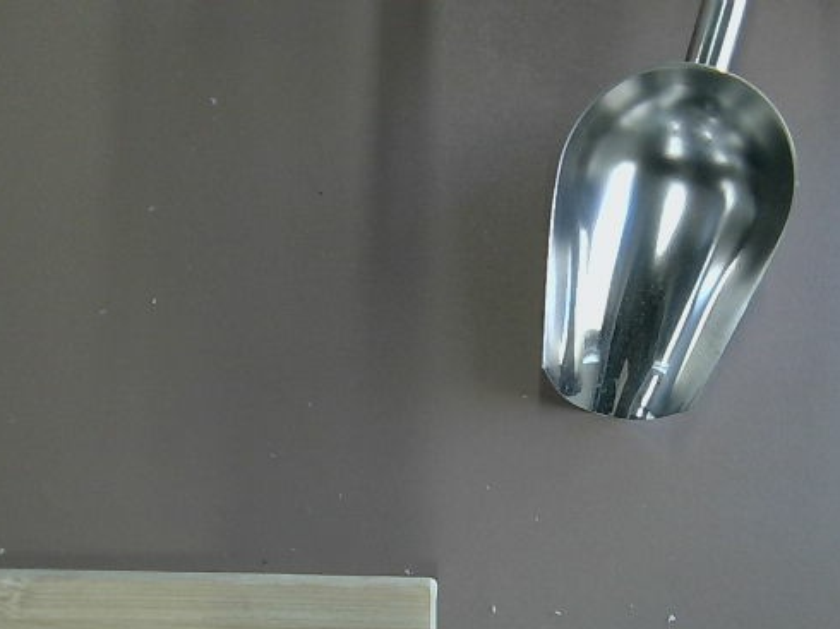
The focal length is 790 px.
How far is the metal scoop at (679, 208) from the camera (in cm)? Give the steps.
Actual size ~ 9.4 cm
Edges: (555, 183), (782, 229)
Size in the image = sqrt((782 - 555)**2 + (229 - 183)**2) = 232 px
Distance from the camera = focal length * actual size / size in the image = 790 * 9.4 / 232 = 32.0 cm
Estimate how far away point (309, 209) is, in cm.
36.2
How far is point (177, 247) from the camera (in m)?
0.36
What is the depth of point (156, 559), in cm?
36.1
